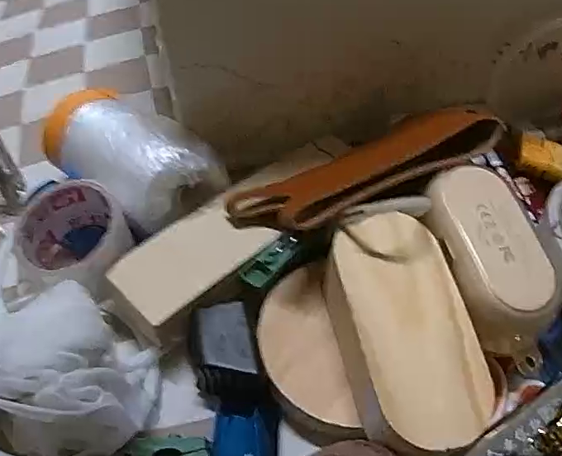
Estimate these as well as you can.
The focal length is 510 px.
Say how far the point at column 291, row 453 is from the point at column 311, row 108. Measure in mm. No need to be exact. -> 143 millimetres.
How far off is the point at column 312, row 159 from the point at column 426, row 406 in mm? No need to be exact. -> 120 millimetres.
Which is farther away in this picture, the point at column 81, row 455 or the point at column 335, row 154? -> The point at column 335, row 154.
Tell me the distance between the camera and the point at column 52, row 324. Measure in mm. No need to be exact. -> 130 millimetres.
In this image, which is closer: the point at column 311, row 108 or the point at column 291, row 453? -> The point at column 291, row 453.
